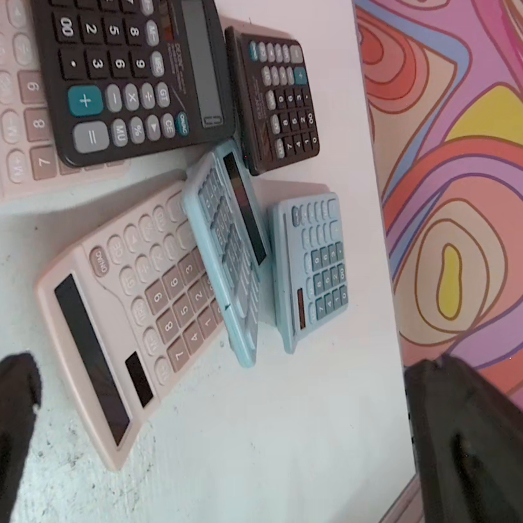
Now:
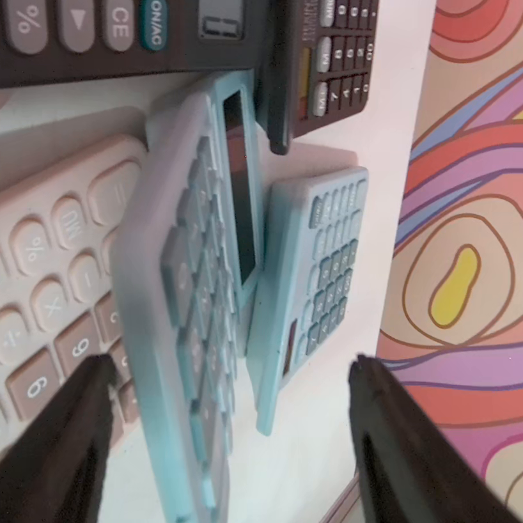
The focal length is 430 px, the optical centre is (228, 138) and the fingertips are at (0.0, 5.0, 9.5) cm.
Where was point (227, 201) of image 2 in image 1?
[237, 211]
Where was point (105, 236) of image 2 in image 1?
[177, 227]
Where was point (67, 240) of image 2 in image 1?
[161, 226]
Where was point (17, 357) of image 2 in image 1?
[148, 279]
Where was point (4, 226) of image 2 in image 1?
[136, 217]
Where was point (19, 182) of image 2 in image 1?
[138, 201]
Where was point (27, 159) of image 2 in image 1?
[138, 194]
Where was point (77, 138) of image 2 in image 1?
[158, 184]
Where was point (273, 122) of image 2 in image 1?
[250, 162]
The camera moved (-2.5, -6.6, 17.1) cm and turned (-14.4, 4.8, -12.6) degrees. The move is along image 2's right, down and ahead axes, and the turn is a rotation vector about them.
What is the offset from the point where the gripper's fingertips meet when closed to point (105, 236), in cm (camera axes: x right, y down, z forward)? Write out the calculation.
In image 1: (177, 227)
Lens distortion: small
Corrected for the turn = (177, 227) rotated by (14.4, -4.8, 12.6) degrees = (135, 102)
Parallax in y = 102 - 236 = -134 px
Pixels from centre = 102 - 138 = -36 px
Depth = (focal length * move down - pixels from centre * move ahead) / parallax = (430 * (-6.6) - (-36) * 17.1) / (-134) = (-2838 - (-615.6)) / (-134) = -2222.4 / (-134) = 16.6 cm
Right of the camera: about -4.8 cm
Down from the camera: about 3.5 cm
Offset = (right, down, depth) - fingertips = (-4.8, 3.5, 16.6) - (0.0, 5.0, 9.5) = (-4.8, -1.5, 7.1) cm
Between the fingers? no
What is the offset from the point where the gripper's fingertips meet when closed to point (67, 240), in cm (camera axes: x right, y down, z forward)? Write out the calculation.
In image 1: (161, 226)
Lens distortion: small
Corrected for the turn = (161, 226) rotated by (14.4, -4.8, 12.6) degrees = (119, 97)
Parallax in y = 97 - 240 = -143 px
Pixels from centre = 97 - 138 = -41 px
Depth = (focal length * move down - pixels from centre * move ahead) / parallax = (430 * (-6.6) - (-41) * 17.1) / (-143) = (-2838 - (-701.1)) / (-143) = -2136.9 / (-143) = 14.9 cm
Right of the camera: about -5.6 cm
Down from the camera: about 3.3 cm
Offset = (right, down, depth) - fingertips = (-5.6, 3.3, 14.9) - (0.0, 5.0, 9.5) = (-5.6, -1.7, 5.4) cm
Between the fingers? no
